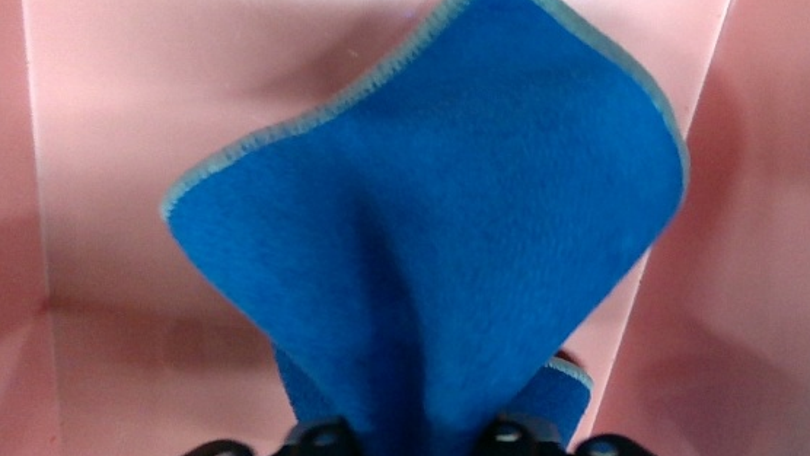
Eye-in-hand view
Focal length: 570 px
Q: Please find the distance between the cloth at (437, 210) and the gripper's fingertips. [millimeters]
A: 59 mm
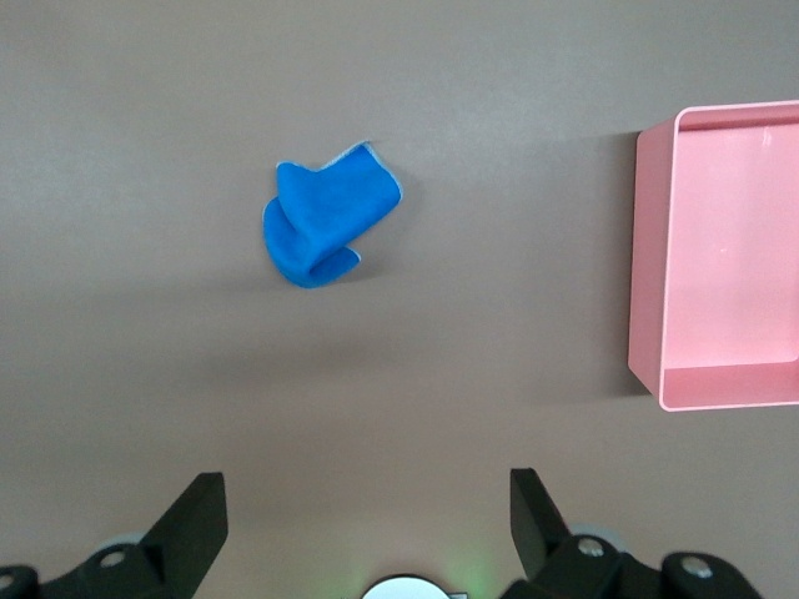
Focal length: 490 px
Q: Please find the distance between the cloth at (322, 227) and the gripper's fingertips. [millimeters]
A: 391 mm
